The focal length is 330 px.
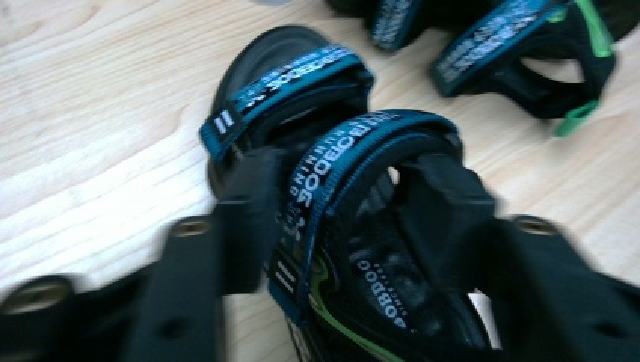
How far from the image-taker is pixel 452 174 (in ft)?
0.28

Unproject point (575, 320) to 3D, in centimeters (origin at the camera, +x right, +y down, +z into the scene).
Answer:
(3.9, 2.1, 5.0)

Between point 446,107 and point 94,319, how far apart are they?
0.20 metres

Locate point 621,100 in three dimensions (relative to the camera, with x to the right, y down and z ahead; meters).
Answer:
(0.204, -0.055, 0.221)

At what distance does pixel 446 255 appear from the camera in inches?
3.17

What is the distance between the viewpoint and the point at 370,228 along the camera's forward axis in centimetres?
12.2

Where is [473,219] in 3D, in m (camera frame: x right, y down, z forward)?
(0.035, 0.009, 0.075)

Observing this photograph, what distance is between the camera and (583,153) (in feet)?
0.66

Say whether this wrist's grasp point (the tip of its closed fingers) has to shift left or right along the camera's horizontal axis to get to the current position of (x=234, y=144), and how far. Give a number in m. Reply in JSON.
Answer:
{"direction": "left", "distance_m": 0.035}

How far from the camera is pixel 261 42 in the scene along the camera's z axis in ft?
0.53

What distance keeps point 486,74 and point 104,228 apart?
0.21 m

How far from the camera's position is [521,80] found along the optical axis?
203 millimetres

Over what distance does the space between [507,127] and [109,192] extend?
0.746ft

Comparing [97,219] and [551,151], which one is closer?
[97,219]

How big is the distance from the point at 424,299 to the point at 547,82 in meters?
0.17

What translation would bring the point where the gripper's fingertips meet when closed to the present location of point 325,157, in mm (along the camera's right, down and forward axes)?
(-3, -2, -19)

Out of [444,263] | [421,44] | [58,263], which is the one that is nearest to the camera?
[444,263]

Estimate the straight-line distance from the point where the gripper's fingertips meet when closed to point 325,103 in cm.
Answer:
3.3

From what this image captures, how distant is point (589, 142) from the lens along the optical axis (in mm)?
204

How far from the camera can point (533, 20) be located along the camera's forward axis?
0.524 feet

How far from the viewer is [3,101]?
0.17 meters

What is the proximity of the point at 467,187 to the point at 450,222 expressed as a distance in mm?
10

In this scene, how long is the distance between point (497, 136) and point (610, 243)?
8.2 centimetres

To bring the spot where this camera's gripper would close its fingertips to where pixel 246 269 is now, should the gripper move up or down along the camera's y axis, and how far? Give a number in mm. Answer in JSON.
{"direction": "down", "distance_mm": 26}

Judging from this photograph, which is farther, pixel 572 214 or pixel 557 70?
pixel 557 70

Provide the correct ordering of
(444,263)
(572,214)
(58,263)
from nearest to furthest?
1. (444,263)
2. (58,263)
3. (572,214)

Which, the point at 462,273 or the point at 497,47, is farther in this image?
the point at 497,47
